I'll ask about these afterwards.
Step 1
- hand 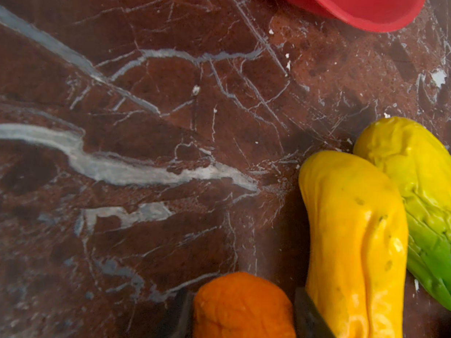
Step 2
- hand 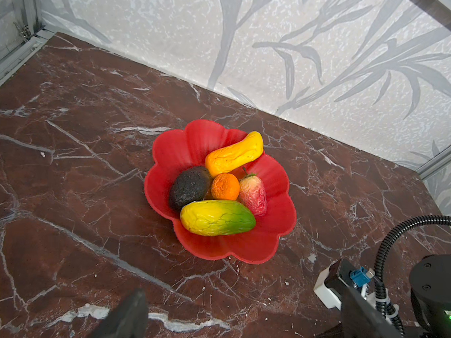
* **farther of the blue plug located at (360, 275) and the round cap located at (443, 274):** the blue plug
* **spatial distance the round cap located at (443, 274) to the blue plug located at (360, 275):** 0.084 m
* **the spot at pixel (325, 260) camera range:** 0.446 m
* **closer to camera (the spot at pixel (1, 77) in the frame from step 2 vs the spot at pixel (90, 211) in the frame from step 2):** the spot at pixel (90, 211) in the frame from step 2
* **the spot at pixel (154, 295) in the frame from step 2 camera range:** 0.315 m
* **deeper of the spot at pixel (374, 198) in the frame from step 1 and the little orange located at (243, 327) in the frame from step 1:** the spot at pixel (374, 198) in the frame from step 1
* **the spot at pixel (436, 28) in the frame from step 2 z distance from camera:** 0.527 m
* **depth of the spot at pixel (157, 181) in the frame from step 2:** 0.365 m
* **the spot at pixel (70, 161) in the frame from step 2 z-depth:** 0.375 m
